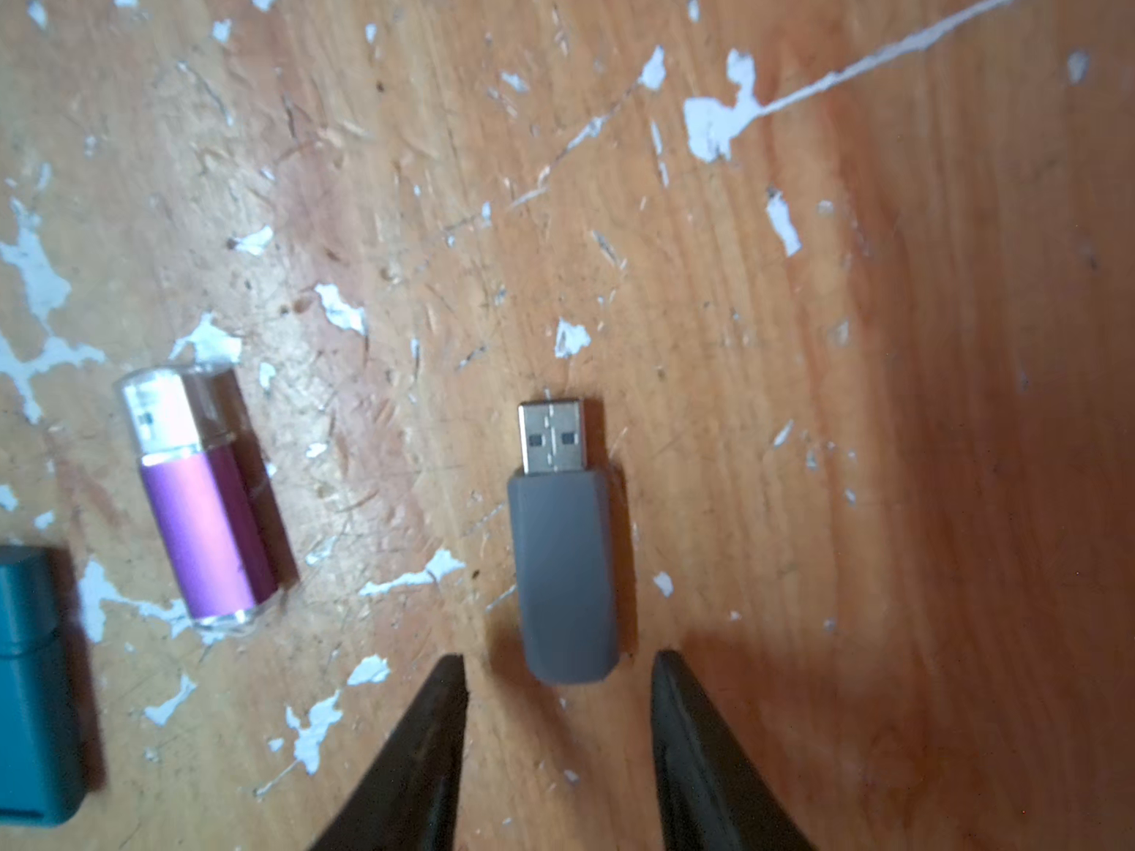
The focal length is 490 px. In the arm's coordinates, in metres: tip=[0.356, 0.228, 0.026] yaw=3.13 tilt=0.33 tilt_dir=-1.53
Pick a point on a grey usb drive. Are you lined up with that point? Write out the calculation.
Grey usb drive: at (557, 492)
Spot straight below the gripper: (565, 664)
Error right in the picture: about -0.001 m
Error up in the picture: about 0.034 m
Picture right, in the arm's axes = (cos(yaw), sin(yaw)) = (cos(3.13), sin(3.13)) = (-1.000, 0.012)
Picture up, in the arm's axes = (-sin(yaw), cos(yaw)) = (-0.012, -1.000)
Move = error right * picture right + error up * picture up = -0.001 * (-1.000, 0.012) + 0.034 * (-0.012, -1.000) = (0.001, -0.034) m
Goal = tip + move = (0.356, 0.228) + (0.001, -0.034) = (0.357, 0.194) m
Length of the move = sqrt(0.001^2 + (-0.034)^2) = 0.034 m
Lined up (within 0.02 m)? 0.034 >= 0.02, so no
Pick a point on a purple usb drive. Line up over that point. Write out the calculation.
Purple usb drive: at (192, 477)
Spot straight below the gripper: (565, 664)
Error right in the picture: about -0.074 m
Error up in the picture: about 0.035 m
Picture right, in the arm's axes = (cos(yaw), sin(yaw)) = (cos(3.13), sin(3.13)) = (-1.000, 0.012)
Picture up, in the arm's axes = (-sin(yaw), cos(yaw)) = (-0.012, -1.000)
Move = error right * picture right + error up * picture up = -0.074 * (-1.000, 0.012) + 0.035 * (-0.012, -1.000) = (0.074, -0.036) m
Goal = tip + move = (0.356, 0.228) + (0.074, -0.036) = (0.430, 0.192) m
Length of the move = sqrt(0.074^2 + (-0.036)^2) = 0.082 m
Lined up already (within 0.02 m)? 0.082 >= 0.02, so no
